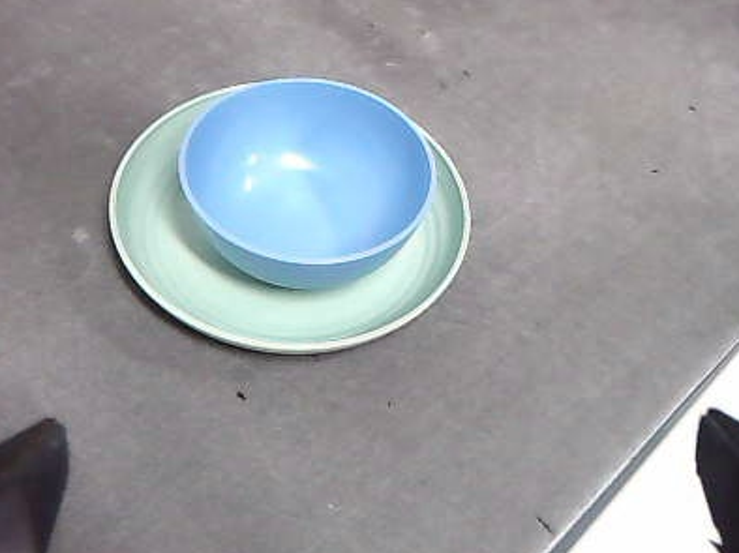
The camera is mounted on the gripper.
- is the blue bowl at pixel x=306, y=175 left of the jaws
(yes/no)
- Yes.
- How far is the green plate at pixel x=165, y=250 from the end effector fingertips?
- 36.4 centimetres away.
- what depth is the blue bowl at
- The blue bowl sits about 51.1 centimetres away.
